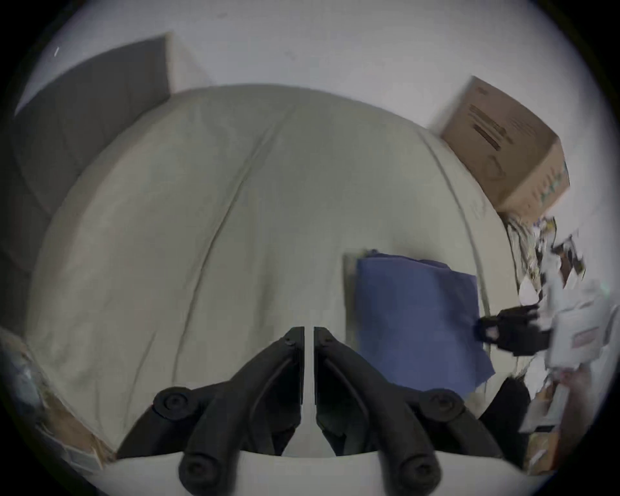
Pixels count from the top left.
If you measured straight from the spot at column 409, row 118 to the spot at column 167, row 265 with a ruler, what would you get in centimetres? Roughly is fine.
Somewhere around 117 cm.

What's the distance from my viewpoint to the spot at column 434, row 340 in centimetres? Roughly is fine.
It's roughly 18 cm from the lens.

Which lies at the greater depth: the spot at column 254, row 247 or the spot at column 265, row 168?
The spot at column 265, row 168, it's more distant.

